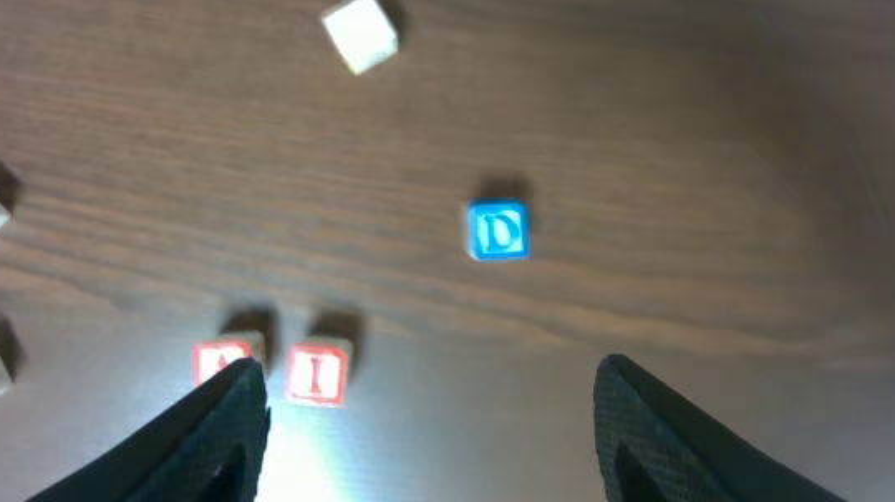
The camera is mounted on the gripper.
### Quick one: fingertip distance to the red-faced cube seen at <319, 362>? Roughly is fine.
approx. 0.21m

